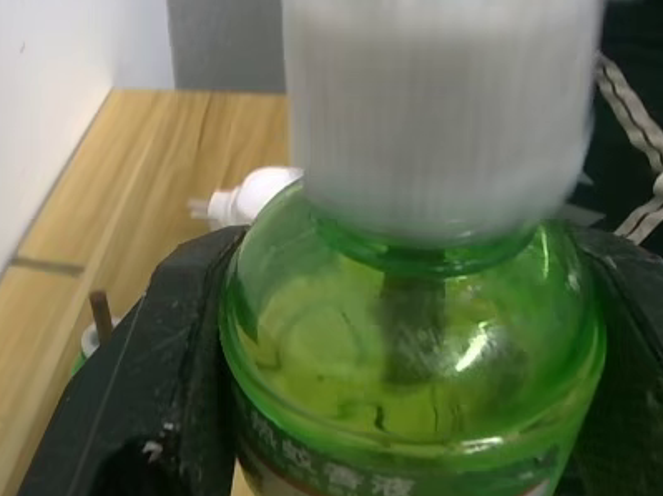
How much more distant from the viewpoint is the spot at pixel 628,168 than the spot at pixel 265,216? Roughly is fine. Spell it out. -> eighty-one centimetres
Estimate how far from the lens the spot at pixel 530,281 is. Roughly is fine. Spell it out. -> seven centimetres
Estimate the camera's range to the spot at pixel 142,350. Roughly is fine. Spell it out. -> seven centimetres
Can you tell how far the spot at pixel 42,458 is from the camera? Roughly is fine. Spell it out. -> six centimetres
Please compute the straight-line distance between the spot at pixel 554,319 and the spot at pixel 42,458. Roughly is fine. Spell it out. -> five centimetres
